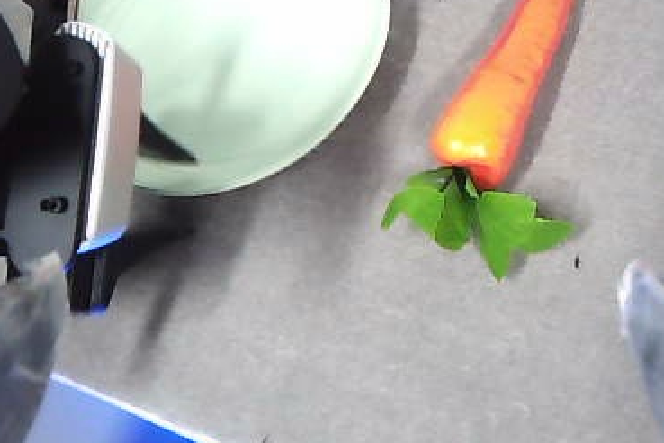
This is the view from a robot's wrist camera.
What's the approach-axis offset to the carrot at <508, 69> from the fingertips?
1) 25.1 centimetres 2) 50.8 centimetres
1
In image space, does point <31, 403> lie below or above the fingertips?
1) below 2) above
1
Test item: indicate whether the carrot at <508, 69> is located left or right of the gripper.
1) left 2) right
2
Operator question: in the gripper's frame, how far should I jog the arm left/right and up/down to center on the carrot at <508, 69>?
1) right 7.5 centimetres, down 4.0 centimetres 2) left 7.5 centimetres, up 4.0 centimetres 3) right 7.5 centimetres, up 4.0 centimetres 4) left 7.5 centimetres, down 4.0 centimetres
1
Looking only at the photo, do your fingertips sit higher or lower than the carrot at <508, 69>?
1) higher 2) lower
2
